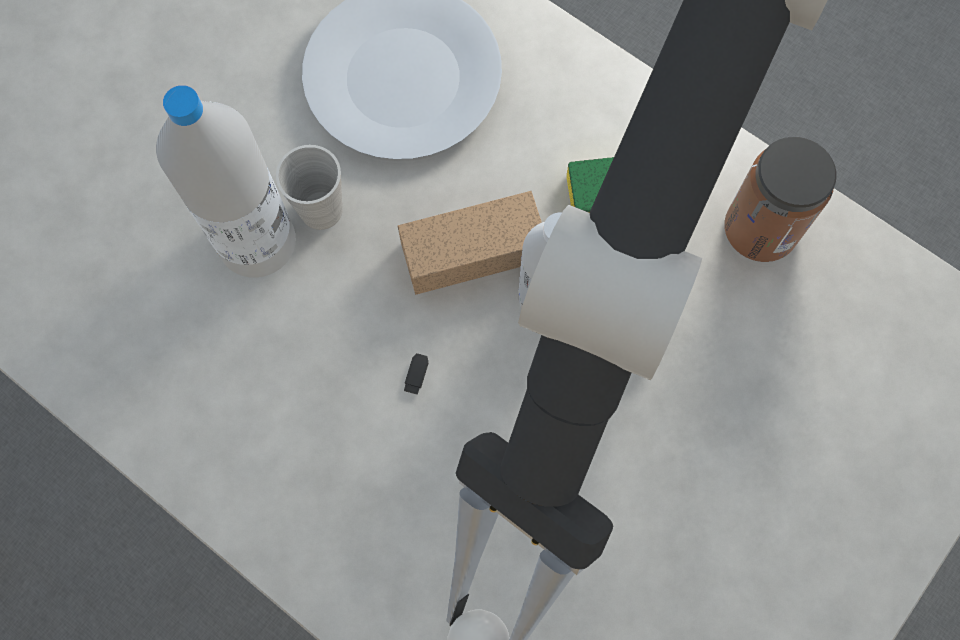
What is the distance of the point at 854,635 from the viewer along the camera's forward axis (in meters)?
1.05

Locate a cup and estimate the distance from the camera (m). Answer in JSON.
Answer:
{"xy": [312, 183], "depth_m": 1.178}

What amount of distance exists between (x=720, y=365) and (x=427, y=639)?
0.42 meters

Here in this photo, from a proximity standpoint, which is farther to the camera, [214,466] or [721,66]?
[214,466]

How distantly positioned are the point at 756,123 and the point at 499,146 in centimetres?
95.8

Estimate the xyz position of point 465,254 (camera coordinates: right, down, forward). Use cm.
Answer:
(-1.5, -7.0, 112.1)

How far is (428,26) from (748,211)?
449 millimetres

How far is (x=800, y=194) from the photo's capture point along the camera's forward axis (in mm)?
1036

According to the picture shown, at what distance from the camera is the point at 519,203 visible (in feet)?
3.74

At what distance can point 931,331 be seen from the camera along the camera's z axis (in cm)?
114.6

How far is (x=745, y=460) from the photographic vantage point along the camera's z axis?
1.10m

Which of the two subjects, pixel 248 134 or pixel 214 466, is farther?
pixel 214 466

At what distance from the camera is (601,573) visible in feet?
3.51

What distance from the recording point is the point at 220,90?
1.24 meters

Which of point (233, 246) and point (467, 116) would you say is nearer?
point (233, 246)

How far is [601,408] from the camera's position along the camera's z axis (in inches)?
22.74

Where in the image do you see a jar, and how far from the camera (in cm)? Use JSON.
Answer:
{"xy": [780, 198], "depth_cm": 103.5}

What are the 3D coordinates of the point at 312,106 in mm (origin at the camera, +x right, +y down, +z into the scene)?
(-192, -245, 1209)

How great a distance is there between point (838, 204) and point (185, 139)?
0.72m
